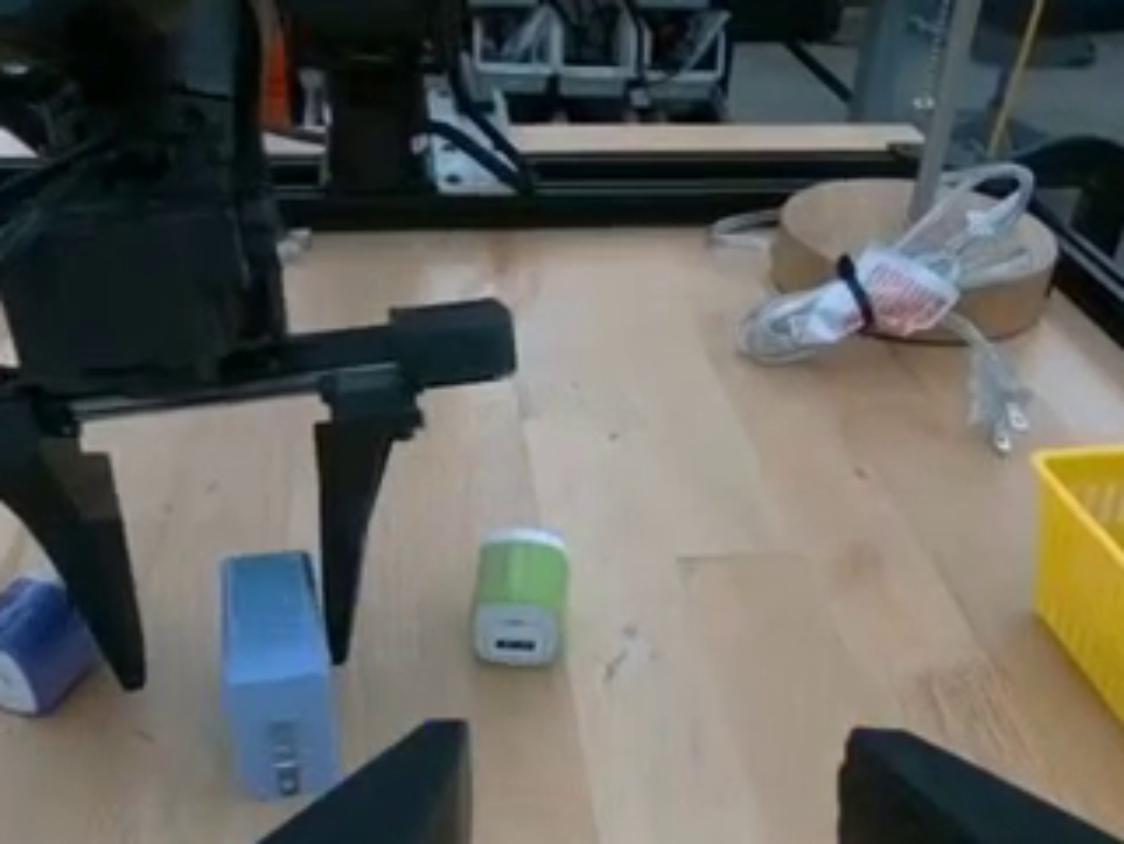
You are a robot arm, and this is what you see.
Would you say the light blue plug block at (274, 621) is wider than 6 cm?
no

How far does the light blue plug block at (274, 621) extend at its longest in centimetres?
Maybe 7.1 cm.

